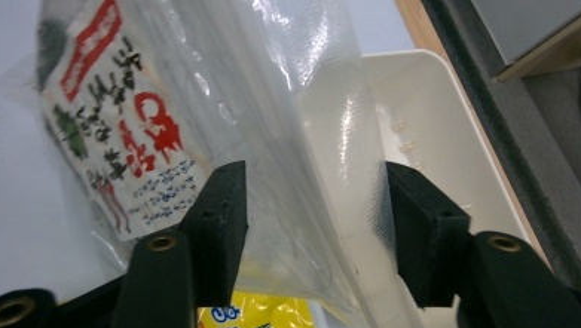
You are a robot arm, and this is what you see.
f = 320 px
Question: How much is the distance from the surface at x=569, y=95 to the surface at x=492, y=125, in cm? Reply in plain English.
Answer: The surface at x=569, y=95 and the surface at x=492, y=125 sit about 49.5 cm from each other.

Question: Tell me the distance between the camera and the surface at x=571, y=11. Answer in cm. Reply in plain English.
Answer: The surface at x=571, y=11 has a depth from the camera of 107.7 cm.

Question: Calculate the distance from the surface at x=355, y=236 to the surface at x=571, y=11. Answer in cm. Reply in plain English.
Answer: Between the surface at x=355, y=236 and the surface at x=571, y=11, the distance is 143.9 cm.

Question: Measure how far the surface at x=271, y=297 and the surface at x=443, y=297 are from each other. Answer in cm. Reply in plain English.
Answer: Measured in 3D, the distance from the surface at x=271, y=297 to the surface at x=443, y=297 is 21.4 cm.

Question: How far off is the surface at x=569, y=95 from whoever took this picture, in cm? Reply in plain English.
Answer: From the look of it, the surface at x=569, y=95 is 143.4 cm from the camera.

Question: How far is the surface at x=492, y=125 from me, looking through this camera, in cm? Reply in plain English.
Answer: In camera coordinates, the surface at x=492, y=125 has a depth of 126.9 cm.

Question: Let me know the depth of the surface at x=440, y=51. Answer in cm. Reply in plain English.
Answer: The depth at the surface at x=440, y=51 is 47.2 cm.

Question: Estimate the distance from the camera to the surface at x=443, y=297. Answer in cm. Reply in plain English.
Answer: Looking through the camera, the surface at x=443, y=297 is about 7.6 cm away.

